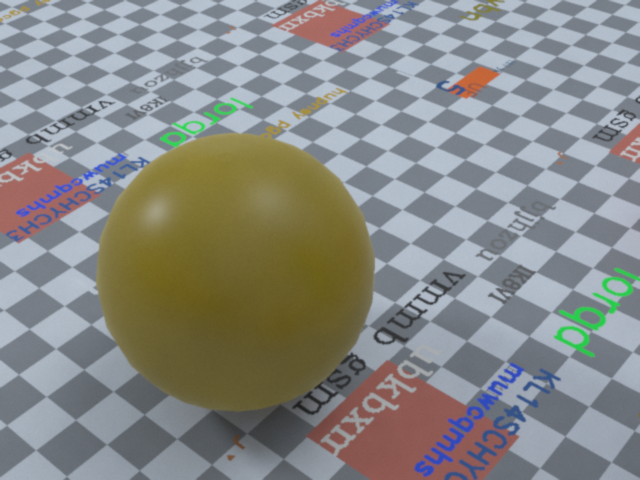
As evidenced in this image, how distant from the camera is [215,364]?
21.3 cm

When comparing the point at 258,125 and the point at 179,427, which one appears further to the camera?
the point at 258,125

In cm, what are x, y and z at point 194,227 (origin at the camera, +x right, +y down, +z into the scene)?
(-2.8, -0.3, 20.9)

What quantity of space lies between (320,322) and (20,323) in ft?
0.37

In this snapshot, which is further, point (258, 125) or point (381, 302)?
point (258, 125)

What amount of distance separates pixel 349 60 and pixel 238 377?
224 mm

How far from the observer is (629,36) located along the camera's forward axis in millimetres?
418

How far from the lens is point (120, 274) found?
8.52 inches

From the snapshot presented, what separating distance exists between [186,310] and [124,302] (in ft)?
0.06

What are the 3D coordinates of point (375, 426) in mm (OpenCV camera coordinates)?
(15, 50, 247)

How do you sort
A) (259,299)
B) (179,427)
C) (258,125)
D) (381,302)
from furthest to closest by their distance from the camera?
(258,125), (381,302), (179,427), (259,299)

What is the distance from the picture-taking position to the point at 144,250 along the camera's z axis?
212 mm

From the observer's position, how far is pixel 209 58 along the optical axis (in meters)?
0.41

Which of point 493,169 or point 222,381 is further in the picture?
point 493,169

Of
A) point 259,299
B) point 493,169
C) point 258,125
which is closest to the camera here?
point 259,299

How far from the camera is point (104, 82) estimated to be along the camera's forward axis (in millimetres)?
397

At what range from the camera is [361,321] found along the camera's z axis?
231mm

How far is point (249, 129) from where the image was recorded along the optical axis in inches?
14.34

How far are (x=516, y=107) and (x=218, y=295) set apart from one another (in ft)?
0.68

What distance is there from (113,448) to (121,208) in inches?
2.61

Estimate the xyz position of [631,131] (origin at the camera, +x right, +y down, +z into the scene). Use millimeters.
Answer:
(121, -42, 357)

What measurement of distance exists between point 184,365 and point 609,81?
9.83 inches

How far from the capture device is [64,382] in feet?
0.86
